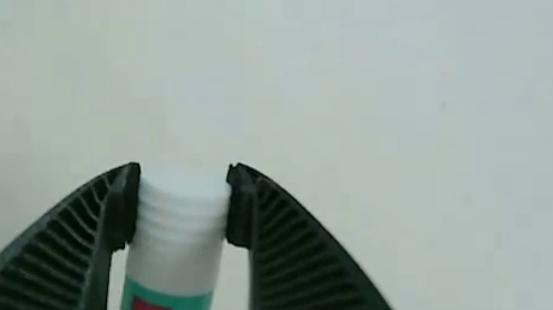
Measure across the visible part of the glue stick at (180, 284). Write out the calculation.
Physical span ≈ 2.2 cm
Endpoints: (125, 275), (214, 290)
Apparent span = √((214 - 125)² + (290 - 275)²) = 90 px
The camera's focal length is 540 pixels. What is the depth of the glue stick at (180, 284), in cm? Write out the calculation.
Distance from the camera = focal length · physical span / apparent span = 540 · 2.2 / 90 = 13.2 cm
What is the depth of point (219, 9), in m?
0.343
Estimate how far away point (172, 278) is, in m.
0.128
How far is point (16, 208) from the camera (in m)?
0.315
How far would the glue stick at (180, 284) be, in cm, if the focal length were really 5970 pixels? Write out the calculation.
Distance from the camera = focal length · physical span / apparent span = 5970 · 2.2 / 90 = 145.9 cm
